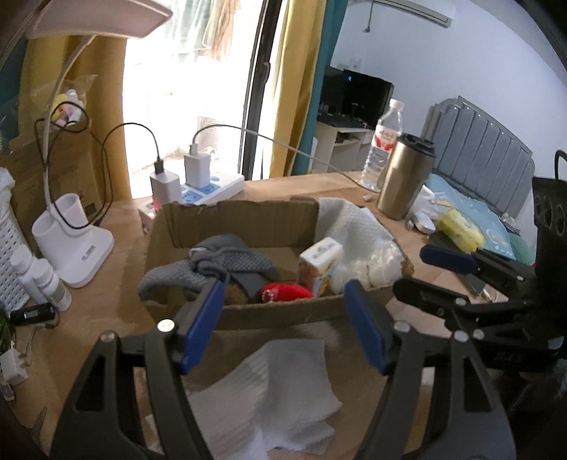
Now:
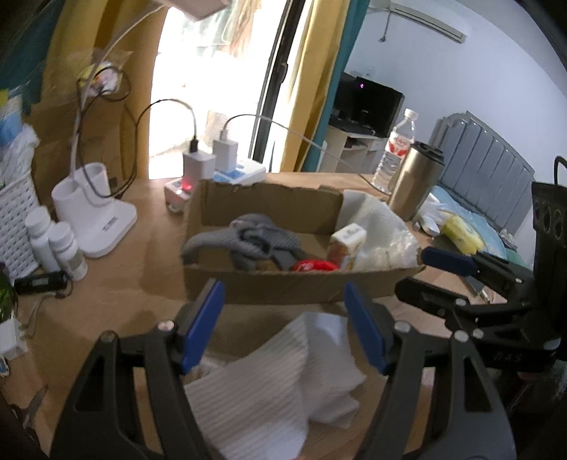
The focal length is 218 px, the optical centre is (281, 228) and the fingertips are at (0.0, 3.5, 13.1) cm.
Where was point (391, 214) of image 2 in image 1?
[373, 222]
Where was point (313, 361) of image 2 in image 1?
[279, 392]
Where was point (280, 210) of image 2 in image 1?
[250, 227]
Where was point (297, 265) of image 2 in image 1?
[262, 291]
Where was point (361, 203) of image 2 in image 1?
[339, 211]
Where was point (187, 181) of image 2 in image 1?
[157, 203]
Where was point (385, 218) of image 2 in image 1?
[365, 227]
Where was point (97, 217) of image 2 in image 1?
[76, 247]
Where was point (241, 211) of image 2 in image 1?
[209, 232]
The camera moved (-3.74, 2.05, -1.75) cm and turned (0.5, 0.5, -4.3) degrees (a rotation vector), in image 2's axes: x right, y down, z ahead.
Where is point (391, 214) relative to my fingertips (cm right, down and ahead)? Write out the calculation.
Same point in image 1: (373, 222)
Lens distortion: too large to triangulate
Depth by eye ≈ 25.0 cm
Right of the camera ≈ 13.8 cm
Down from the camera ≈ -1.8 cm
From the fingertips = (right, down, depth) - fingertips = (13.8, -1.8, 25.0) - (0.0, 3.5, 13.1) = (13.8, -5.3, 11.9) cm
Between the fingers? no
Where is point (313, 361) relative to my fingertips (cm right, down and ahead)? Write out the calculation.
Same point in image 1: (279, 392)
Lens distortion: too large to triangulate
Depth by eye ≈ 13.4 cm
Right of the camera ≈ 2.3 cm
Down from the camera ≈ 9.6 cm
From the fingertips = (right, down, depth) - fingertips = (2.3, 9.6, 13.4) - (0.0, 3.5, 13.1) = (2.3, 6.1, 0.3) cm
Between the fingers? no
